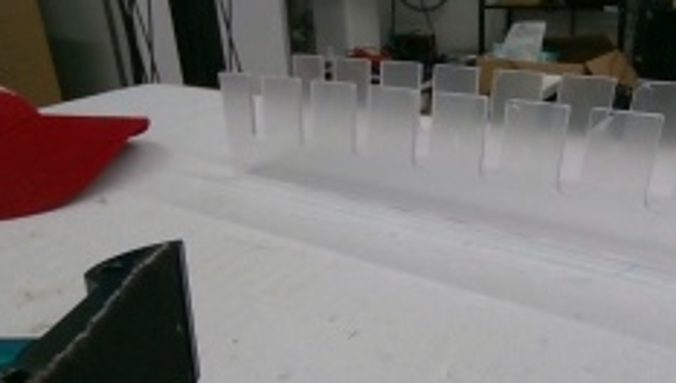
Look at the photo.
- the spot at (425, 271) depth (from camera): 27.6 cm
- the spot at (497, 114) depth (from camera): 28.9 cm
- the spot at (282, 181) depth (from camera): 39.6 cm
- the spot at (367, 245) depth (from camera): 30.6 cm
- the spot at (271, 27) depth (from camera): 252.7 cm
